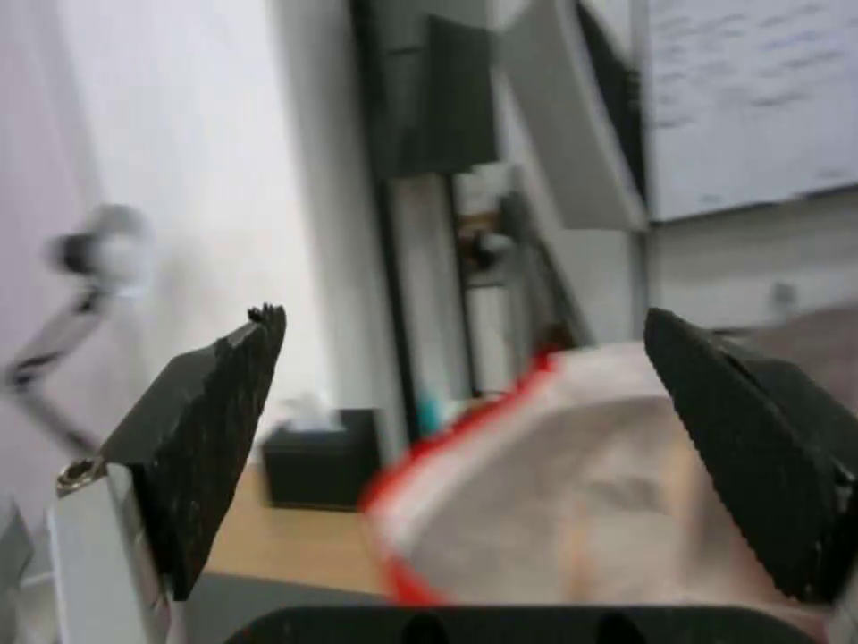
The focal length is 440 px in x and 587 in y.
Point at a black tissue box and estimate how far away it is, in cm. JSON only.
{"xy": [320, 470], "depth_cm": 74.6}
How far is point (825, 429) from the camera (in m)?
0.077
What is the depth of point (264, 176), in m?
0.803
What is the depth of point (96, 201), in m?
0.947
